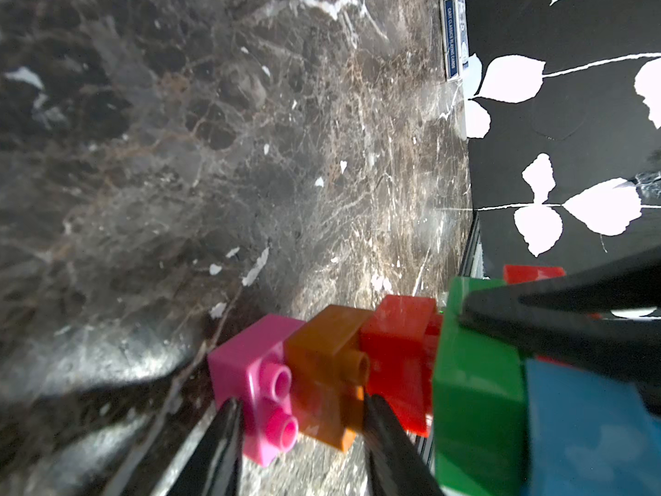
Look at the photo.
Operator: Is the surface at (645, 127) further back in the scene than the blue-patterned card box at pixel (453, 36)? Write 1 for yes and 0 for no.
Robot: 1
